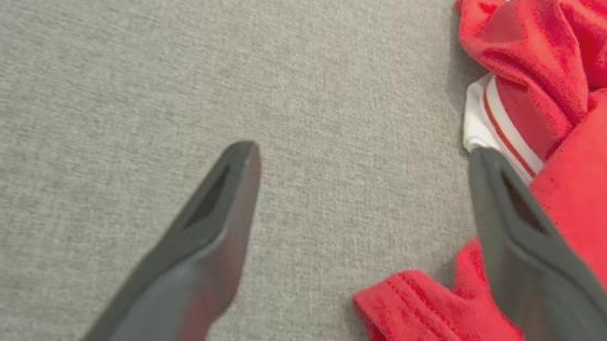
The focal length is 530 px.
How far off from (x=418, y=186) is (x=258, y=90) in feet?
0.256

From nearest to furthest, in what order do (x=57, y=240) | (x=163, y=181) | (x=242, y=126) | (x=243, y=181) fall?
(x=243, y=181), (x=57, y=240), (x=163, y=181), (x=242, y=126)

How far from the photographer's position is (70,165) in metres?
0.165

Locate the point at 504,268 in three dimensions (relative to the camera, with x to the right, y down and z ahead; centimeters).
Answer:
(3.1, 1.5, 8.0)

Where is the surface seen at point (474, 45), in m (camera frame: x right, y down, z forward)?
(0.090, -0.066, 0.266)

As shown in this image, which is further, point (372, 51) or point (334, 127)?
point (372, 51)

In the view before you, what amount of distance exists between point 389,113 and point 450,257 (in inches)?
2.81

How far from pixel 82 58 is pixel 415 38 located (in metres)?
0.175

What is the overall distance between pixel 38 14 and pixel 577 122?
0.235m

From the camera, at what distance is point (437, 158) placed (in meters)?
0.235

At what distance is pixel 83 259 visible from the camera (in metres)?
0.154

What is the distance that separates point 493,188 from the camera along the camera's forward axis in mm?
88

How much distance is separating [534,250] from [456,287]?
0.392 ft

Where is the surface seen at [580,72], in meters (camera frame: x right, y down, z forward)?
(0.139, -0.049, 0.249)

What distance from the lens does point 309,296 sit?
176 mm

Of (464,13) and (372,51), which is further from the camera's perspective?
(464,13)

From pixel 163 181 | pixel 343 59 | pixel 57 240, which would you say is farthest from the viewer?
pixel 343 59

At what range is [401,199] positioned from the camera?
0.699 ft

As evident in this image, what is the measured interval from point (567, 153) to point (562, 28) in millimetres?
70

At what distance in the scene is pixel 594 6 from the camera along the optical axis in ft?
0.855

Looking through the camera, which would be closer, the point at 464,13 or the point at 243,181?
the point at 243,181

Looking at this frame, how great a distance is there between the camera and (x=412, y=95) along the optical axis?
25.4 cm

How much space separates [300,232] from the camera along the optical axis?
0.611 ft
